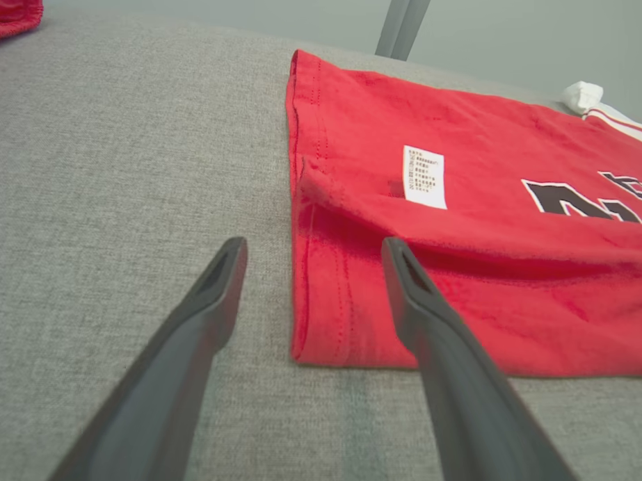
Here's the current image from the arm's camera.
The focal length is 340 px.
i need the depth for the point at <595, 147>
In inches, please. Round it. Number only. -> 11
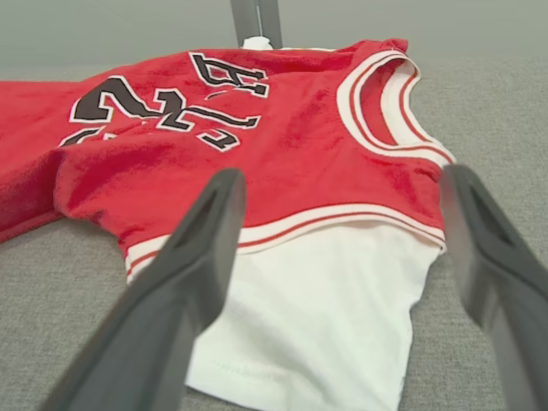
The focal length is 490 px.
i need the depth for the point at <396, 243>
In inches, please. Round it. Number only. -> 9
